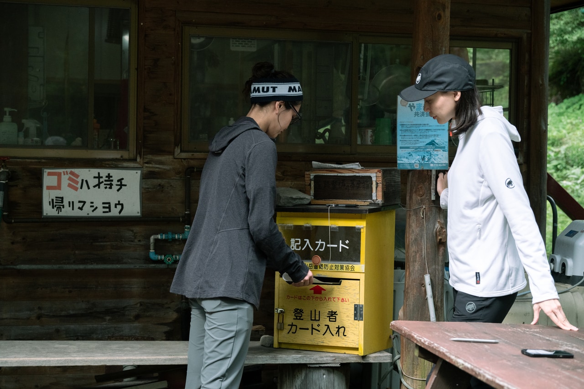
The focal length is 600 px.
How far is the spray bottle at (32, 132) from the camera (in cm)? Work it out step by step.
Edges: (31, 118), (31, 145)
Physical size: about 21.6 cm
Apparent size = 145 - 118 = 27 px
Distance from the camera = focal length * physical size / apparent size = 600 * 21.6 / 27 = 480.0 cm
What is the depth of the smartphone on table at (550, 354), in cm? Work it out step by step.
Edges: (521, 352), (573, 354)
Physical size: about 16.6 cm
Apparent size = sqrt((573 - 521)^2 + (354 - 352)^2) = 52 px
Distance from the camera = focal length * physical size / apparent size = 600 * 16.6 / 52 = 191.5 cm
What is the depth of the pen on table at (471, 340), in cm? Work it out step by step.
Edges: (450, 339), (498, 342)
Physical size: about 16.8 cm
Apparent size = sqrt((498 - 450)^2 + (342 - 339)^2) = 48 px
Distance from the camera = focal length * physical size / apparent size = 600 * 16.8 / 48 = 210.0 cm
